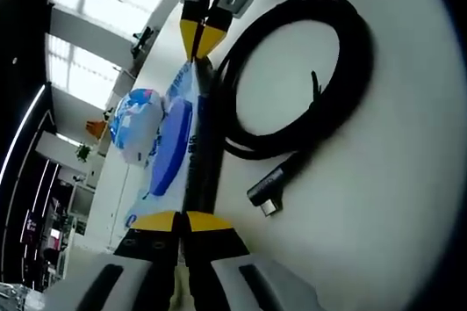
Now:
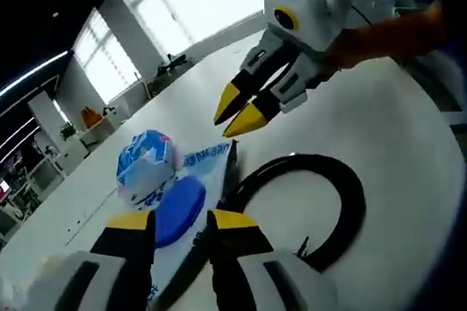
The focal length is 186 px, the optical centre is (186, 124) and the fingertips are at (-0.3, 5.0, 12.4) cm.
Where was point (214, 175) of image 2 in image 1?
[193, 88]
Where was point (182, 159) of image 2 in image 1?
[167, 96]
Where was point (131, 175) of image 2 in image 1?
[127, 136]
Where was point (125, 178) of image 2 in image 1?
[122, 142]
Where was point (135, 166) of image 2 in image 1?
[126, 124]
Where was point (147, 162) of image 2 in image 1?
[134, 114]
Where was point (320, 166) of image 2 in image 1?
[297, 12]
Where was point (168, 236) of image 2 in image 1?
[165, 174]
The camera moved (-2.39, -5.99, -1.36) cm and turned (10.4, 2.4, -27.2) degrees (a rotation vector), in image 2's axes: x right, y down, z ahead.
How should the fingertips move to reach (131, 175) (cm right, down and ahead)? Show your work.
In image 1: (127, 136)
Lens distortion: too large to triangulate
Depth ≈ 26.8 cm
Right of the camera ≈ -8.4 cm
Down from the camera ≈ 7.8 cm
Offset = (right, down, depth) − fingertips = (-8.4, 7.8, 26.8) − (-0.3, 5.0, 12.4) = (-8.1, 2.8, 14.4) cm
Between the fingers? no
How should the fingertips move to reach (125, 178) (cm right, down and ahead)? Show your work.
In image 1: (122, 142)
Lens distortion: too large to triangulate
Depth ≈ 26.8 cm
Right of the camera ≈ -9.5 cm
Down from the camera ≈ 8.4 cm
Offset = (right, down, depth) − fingertips = (-9.5, 8.4, 26.8) − (-0.3, 5.0, 12.4) = (-9.2, 3.4, 14.4) cm
Between the fingers? no
